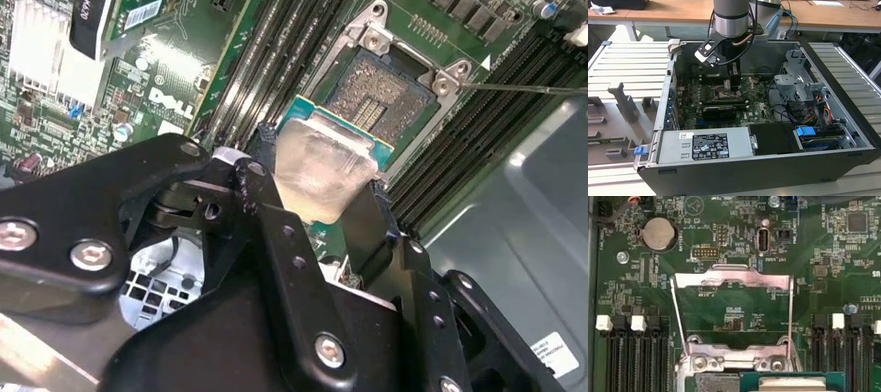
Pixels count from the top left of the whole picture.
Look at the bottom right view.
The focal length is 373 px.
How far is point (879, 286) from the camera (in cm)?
22.7
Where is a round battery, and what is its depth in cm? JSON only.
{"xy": [658, 233], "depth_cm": 22.7}
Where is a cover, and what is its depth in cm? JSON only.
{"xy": [726, 279], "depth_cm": 22.9}
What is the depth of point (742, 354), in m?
0.221
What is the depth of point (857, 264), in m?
0.229
